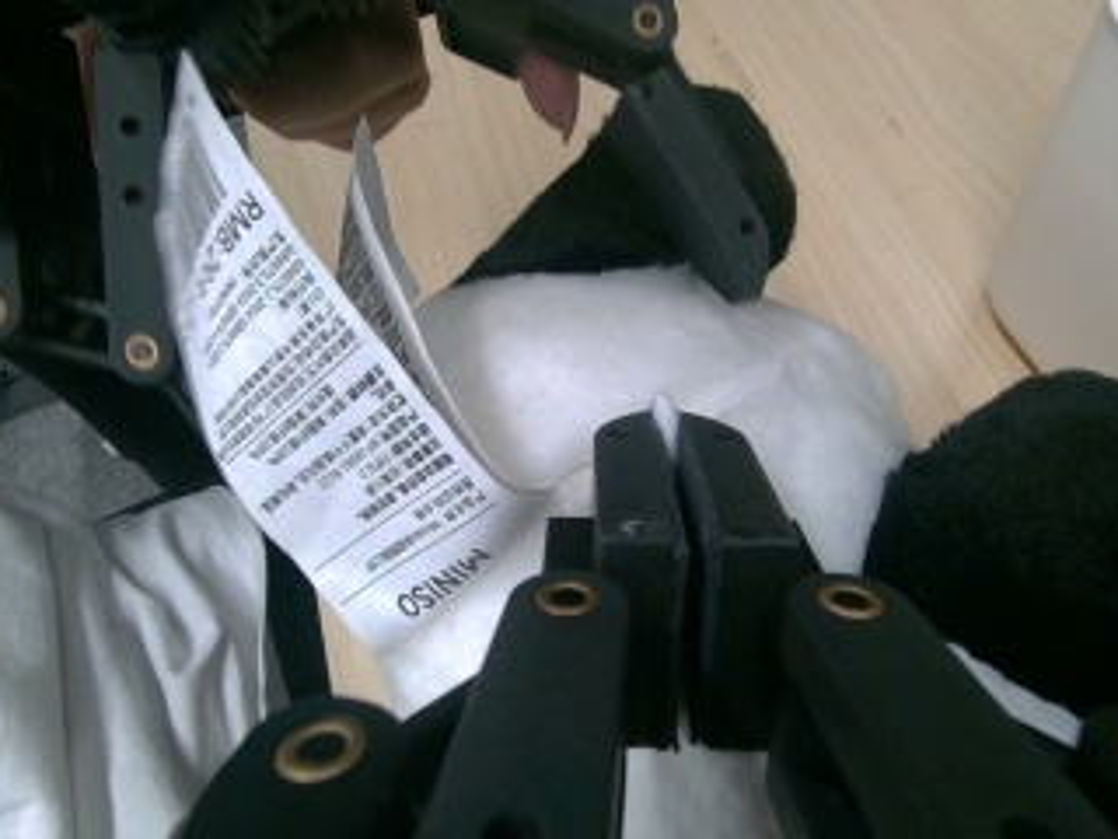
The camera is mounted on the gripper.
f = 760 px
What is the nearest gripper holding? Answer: a thin white piece
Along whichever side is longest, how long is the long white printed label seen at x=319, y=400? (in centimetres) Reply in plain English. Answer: From one end to the other, the long white printed label seen at x=319, y=400 is roughly 7.8 centimetres.
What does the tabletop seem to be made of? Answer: light wood
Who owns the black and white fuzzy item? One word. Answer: unknown
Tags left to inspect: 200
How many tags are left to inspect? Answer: 200 tags
